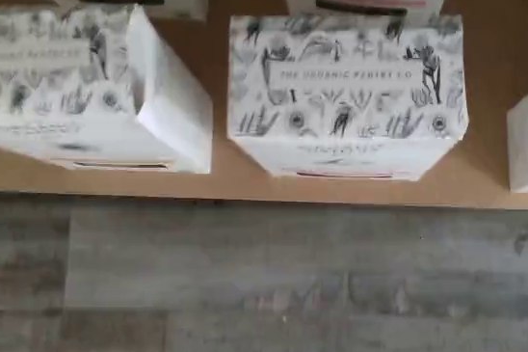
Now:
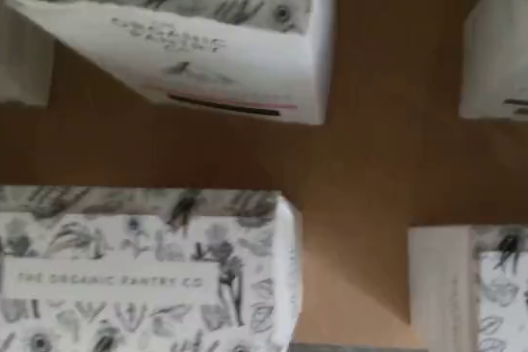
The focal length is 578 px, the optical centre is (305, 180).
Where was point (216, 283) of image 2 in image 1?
[421, 74]
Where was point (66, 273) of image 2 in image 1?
[315, 71]
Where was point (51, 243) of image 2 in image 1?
[303, 51]
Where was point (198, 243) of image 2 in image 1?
[407, 47]
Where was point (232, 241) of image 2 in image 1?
[433, 45]
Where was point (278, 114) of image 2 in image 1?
[406, 13]
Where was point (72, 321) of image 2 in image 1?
[320, 103]
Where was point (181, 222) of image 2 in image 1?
[394, 34]
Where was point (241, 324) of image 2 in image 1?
[439, 102]
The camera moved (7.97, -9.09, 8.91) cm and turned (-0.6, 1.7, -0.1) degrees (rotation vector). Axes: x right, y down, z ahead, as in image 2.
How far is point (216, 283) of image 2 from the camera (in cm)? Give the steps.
Match in image 1: (421, 74)
Lens distortion: small
Corrected for the turn = (421, 74) rotated by (0.6, -1.7, 0.1) degrees = (404, 69)
Shift in y = 69 - 283 = -214 px
Pixels from centre = 69 - 180 = -111 px
Depth = (focal length * move down - pixels from centre * move ahead) / shift = (578 * (-9.09) - (-111) * 8.91) / (-214) = (-5254.02 - (-989.01)) / (-214) = -4265.01 / (-214) = 19.9 cm
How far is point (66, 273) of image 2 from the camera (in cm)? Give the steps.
Match in image 1: (315, 71)
Lens distortion: small
Corrected for the turn = (315, 71) rotated by (0.6, -1.7, 0.1) degrees = (298, 65)
Shift in x = 298 - 66 = 232 px
Pixels from centre = 298 - 305 = -7 px
Depth = (focal length * move right - pixels from centre * move ahead) / shift = (578 * 7.97 - (-7) * 8.91) / 232 = (4606.66 - (-62.37)) / 232 = 4669.03 / 232 = 20.1 cm
